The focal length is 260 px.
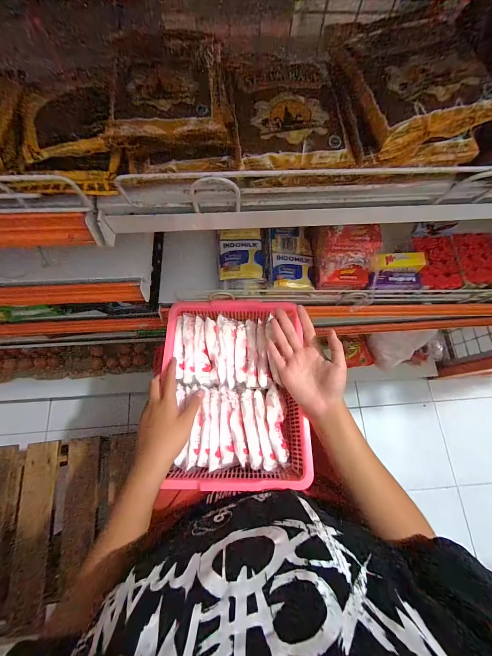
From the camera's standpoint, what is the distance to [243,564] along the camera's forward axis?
0.236 metres

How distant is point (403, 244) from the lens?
0.479 m

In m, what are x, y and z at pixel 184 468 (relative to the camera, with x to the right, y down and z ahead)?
(-0.088, 0.202, 0.381)

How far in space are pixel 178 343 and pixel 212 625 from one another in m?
0.342

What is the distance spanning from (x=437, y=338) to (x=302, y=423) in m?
0.906

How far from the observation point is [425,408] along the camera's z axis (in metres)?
1.092

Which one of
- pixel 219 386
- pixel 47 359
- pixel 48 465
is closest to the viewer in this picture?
pixel 219 386

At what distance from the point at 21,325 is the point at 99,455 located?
33.8 centimetres

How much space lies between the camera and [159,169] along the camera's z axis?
0.835 ft

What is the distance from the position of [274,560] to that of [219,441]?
0.600ft

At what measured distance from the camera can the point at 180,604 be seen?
212 mm

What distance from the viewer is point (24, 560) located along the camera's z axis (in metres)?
0.565

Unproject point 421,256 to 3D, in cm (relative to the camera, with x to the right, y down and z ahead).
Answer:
(29.7, -12.0, 44.7)

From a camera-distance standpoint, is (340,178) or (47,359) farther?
(47,359)

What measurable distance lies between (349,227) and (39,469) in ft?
2.693

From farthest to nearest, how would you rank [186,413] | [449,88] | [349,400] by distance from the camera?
[349,400]
[186,413]
[449,88]

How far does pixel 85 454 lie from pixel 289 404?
19.74 inches

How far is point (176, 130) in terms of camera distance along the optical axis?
0.713 feet

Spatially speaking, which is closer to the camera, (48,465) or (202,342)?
(202,342)

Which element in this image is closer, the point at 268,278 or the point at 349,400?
the point at 268,278

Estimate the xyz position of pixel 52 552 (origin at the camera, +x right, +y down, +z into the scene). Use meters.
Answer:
(-0.414, 0.480, 0.566)

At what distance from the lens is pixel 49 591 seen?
1.779 feet

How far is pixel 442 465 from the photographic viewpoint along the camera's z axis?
1027 mm
